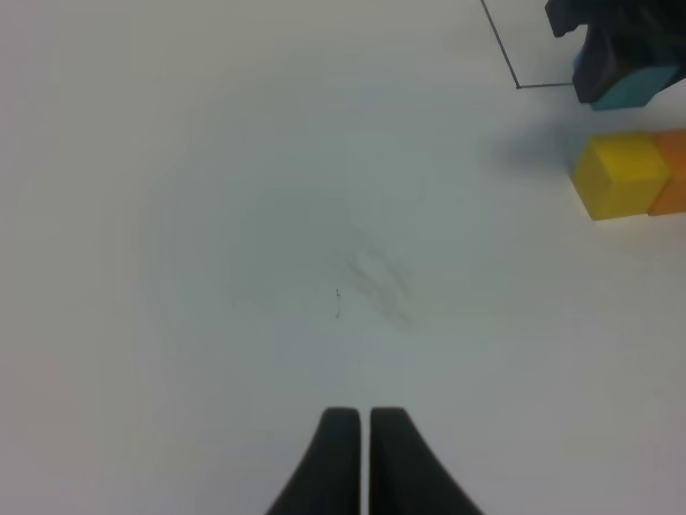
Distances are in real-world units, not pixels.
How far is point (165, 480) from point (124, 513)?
0.020 m

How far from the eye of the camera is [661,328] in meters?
0.357

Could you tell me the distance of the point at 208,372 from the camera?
0.332 metres

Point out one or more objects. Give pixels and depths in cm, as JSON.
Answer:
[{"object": "held blue cube", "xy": [637, 87], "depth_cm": 34.7}, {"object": "yellow cube", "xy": [620, 174], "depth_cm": 37.7}, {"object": "orange cube", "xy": [684, 171], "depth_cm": 37.8}]

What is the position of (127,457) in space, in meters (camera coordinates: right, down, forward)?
(-0.097, 0.089, 0.307)

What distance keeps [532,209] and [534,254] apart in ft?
0.108

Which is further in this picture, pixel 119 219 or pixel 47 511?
pixel 119 219

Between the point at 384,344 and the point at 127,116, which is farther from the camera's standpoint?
the point at 127,116

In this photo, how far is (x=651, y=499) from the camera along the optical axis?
30.4cm

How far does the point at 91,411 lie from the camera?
319 millimetres

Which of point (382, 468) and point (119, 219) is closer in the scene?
point (382, 468)

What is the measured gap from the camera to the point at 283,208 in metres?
0.394

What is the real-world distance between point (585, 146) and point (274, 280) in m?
0.198

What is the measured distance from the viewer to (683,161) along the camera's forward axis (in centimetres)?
38.3

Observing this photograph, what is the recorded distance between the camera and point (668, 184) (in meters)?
0.380

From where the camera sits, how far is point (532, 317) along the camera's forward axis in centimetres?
35.7

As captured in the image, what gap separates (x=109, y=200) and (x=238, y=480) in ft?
0.596

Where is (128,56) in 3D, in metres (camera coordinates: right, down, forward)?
(-0.145, -0.136, 0.466)
